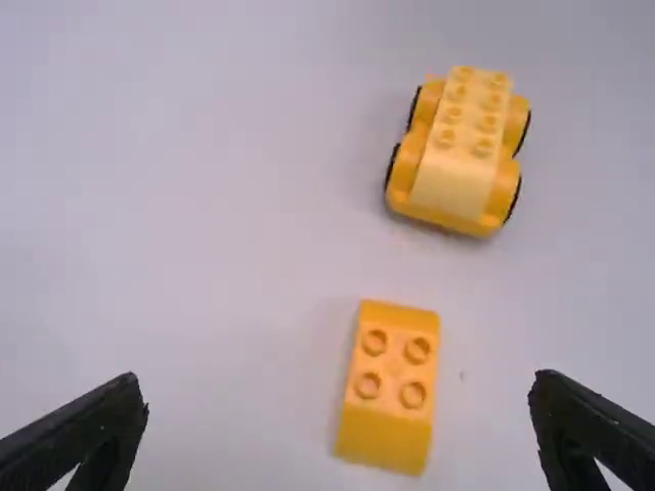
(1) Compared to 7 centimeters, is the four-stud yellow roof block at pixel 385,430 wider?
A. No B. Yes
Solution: A
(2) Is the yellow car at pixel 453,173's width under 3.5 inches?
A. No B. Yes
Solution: B
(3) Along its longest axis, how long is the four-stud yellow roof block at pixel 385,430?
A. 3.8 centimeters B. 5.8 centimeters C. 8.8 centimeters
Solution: B
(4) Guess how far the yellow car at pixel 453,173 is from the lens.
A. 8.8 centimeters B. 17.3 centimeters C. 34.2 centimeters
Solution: B
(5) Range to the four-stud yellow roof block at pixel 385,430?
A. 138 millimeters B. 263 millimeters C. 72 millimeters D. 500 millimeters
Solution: A
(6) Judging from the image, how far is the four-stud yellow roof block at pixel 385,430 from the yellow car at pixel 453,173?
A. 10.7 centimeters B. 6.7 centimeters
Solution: A
